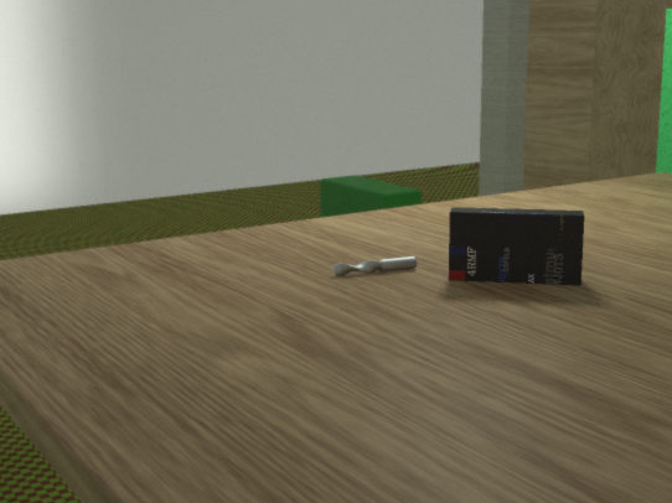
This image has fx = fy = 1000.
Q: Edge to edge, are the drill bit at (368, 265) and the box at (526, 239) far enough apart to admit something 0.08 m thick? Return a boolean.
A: false
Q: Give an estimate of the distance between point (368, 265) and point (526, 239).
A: about 0.16 m
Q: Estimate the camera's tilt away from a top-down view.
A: about 77°
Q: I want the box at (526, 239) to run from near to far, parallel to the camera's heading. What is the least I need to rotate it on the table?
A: about 79°
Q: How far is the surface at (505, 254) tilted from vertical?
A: about 0°
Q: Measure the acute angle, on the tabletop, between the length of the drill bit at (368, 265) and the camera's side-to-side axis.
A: about 21°
